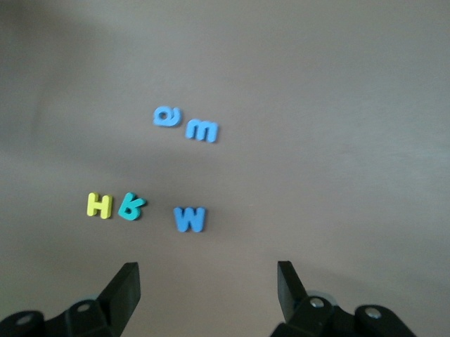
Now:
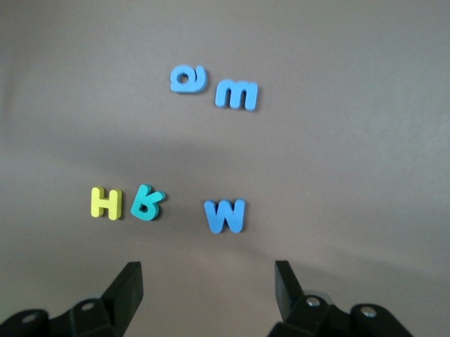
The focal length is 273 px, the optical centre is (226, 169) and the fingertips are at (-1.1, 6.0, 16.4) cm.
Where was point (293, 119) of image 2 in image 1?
[242, 150]
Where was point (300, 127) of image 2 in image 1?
[247, 157]
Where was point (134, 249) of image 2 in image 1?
[119, 243]
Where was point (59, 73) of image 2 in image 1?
[72, 103]
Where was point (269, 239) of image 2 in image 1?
[222, 239]
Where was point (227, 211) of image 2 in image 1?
[191, 215]
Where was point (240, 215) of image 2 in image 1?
[200, 219]
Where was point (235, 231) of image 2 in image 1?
[197, 231]
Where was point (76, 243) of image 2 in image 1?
[73, 236]
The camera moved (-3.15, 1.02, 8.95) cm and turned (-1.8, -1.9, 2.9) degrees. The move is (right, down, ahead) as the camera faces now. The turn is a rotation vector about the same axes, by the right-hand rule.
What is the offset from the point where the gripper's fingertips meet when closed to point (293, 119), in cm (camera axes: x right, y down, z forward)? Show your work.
Same point in image 1: (242, 150)
Lens distortion: small
Without the rotation = (242, 150) rotated by (1.8, 1.9, -2.9) degrees = (250, 140)
Disparity in x = 250 - 293 = -43 px
Pixels from centre = 250 - 226 = 24 px
Depth = (focal length * move right - pixels from centre * move ahead) / disparity = (273 * (-3.15) - 24 * 8.95) / (-43) = (-859.95 - 214.8) / (-43) = -1074.75 / (-43) = 25.0 cm
Right of the camera = (x - centre x) * depth / focal length = (293 - 226) * 25.0 / 273 = 6.1 cm
Down from the camera = (y - centre y) * depth / focal length = (119 - 169) * 25.0 / 273 = -4.6 cm
From the fingertips = (right, down, depth) - fingertips = (6.1, -4.6, 25.0) - (-1.1, 6.0, 16.4) = (7.2, -10.6, 8.6) cm
Between the fingers? no
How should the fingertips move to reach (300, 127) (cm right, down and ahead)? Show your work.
Same point in image 1: (247, 157)
Lens distortion: small
Without the rotation = (247, 157) rotated by (1.8, 1.9, -2.9) degrees = (255, 147)
Disparity in x = 255 - 300 = -45 px
Pixels from centre = 255 - 226 = 29 px
Depth = (focal length * move right - pixels from centre * move ahead) / disparity = (273 * (-3.15) - 29 * 8.95) / (-45) = (-859.95 - 259.55) / (-45) = -1119.5 / (-45) = 24.9 cm
Right of the camera = (x - centre x) * depth / focal length = (300 - 226) * 24.9 / 273 = 6.7 cm
Down from the camera = (y - centre y) * depth / focal length = (127 - 169) * 24.9 / 273 = -3.8 cm
From the fingertips = (right, down, depth) - fingertips = (6.7, -3.8, 24.9) - (-1.1, 6.0, 16.4) = (7.8, -9.8, 8.5) cm
Between the fingers? no
